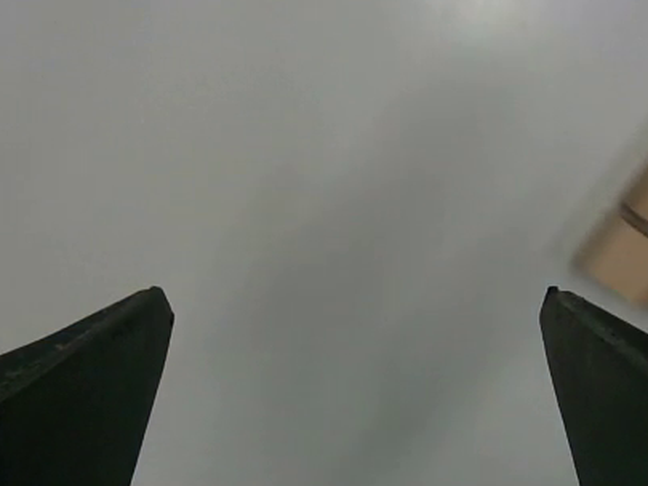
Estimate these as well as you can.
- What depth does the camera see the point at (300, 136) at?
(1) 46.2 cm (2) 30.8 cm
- (2)
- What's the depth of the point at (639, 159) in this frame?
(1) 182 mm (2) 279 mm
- (2)
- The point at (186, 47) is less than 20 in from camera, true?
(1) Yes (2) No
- (1)
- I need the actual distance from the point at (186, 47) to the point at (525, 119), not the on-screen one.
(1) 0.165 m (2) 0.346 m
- (1)
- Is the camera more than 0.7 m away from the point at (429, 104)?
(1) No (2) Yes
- (1)
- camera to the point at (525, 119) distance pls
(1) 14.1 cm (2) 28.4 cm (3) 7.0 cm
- (2)
